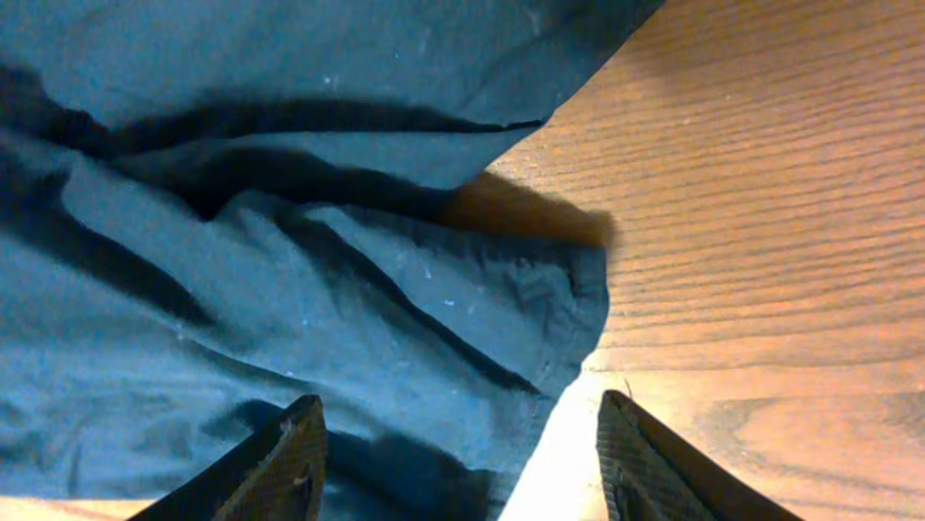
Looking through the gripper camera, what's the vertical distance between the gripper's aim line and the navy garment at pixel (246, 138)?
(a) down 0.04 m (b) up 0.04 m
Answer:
(b) up 0.04 m
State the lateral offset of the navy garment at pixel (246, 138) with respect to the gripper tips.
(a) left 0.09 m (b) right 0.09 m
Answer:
(a) left 0.09 m
